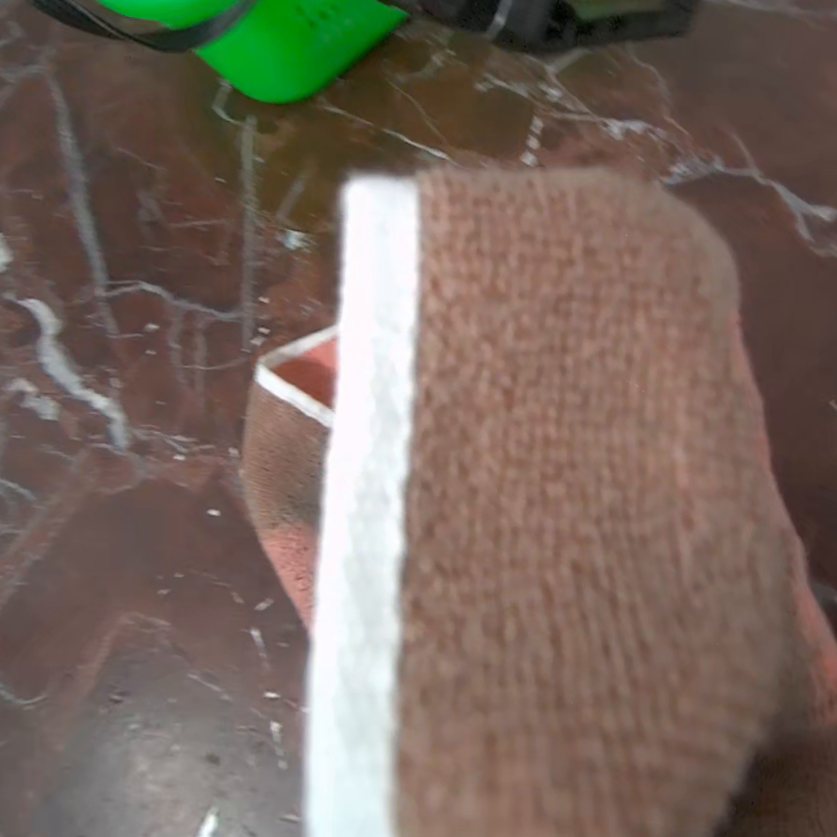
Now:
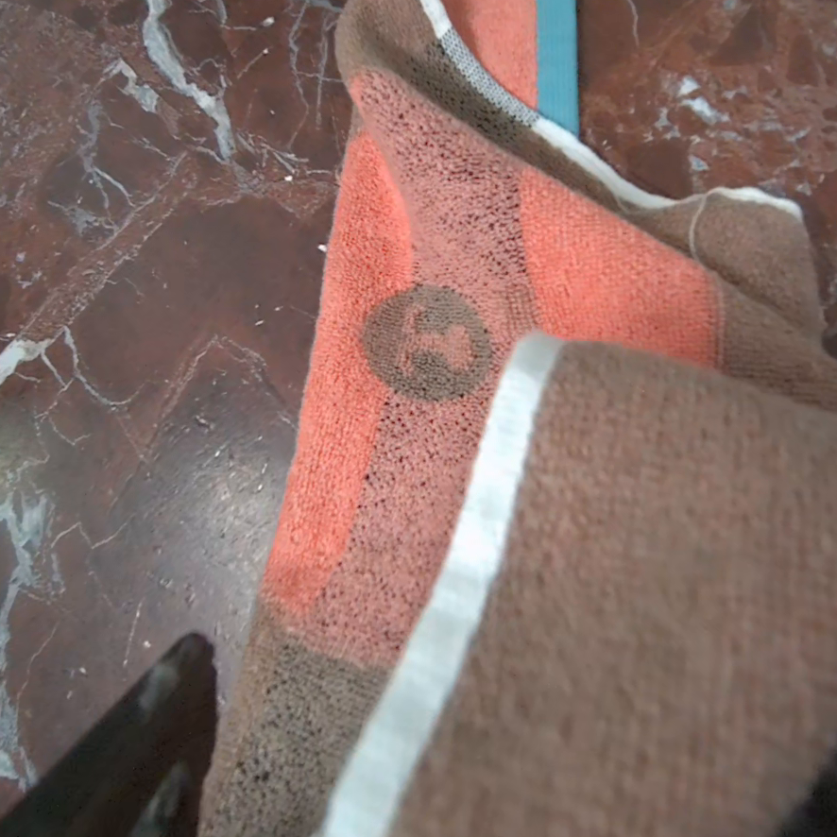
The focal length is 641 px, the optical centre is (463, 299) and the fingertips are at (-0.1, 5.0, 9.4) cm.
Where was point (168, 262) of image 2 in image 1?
[75, 553]
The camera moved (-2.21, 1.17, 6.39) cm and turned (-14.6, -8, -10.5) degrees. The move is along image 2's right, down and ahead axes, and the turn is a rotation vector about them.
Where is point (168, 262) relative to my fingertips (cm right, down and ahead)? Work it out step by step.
In image 1: (75, 553)
Lens distortion: small, but non-square pixels can throw off triangulation
Depth ≈ 23.3 cm
Right of the camera = (x − centre x) × depth / focal length = (168 − 463) × 23.3 / 641 = -10.7 cm
Down from the camera = (y − centre y) × depth / focal length = (262 − 299) × 23.3 / 641 = -1.3 cm
From the fingertips = (right, down, depth) − fingertips = (-10.7, -1.3, 23.3) − (-0.1, 5.0, 9.4) = (-10.6, -6.3, 13.9) cm
Between the fingers? no
